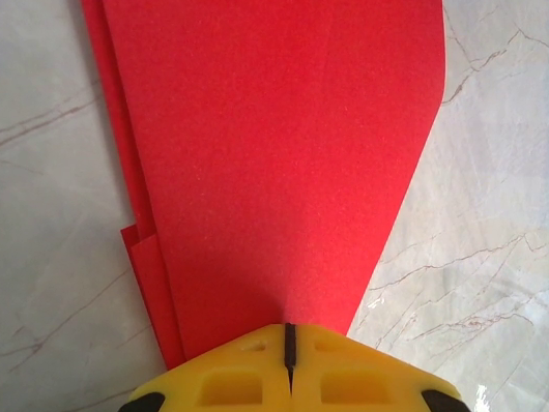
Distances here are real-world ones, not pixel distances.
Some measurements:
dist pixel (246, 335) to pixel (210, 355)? About 1.0 cm.
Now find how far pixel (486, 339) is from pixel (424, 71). About 12.1 cm.
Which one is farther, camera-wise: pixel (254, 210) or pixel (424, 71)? Pixel (424, 71).
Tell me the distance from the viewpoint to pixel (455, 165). About 13.0 cm.
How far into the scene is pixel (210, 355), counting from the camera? About 7.6 cm.
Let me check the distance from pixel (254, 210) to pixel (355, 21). About 4.8 cm.
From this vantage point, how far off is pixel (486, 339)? About 16.9 cm.
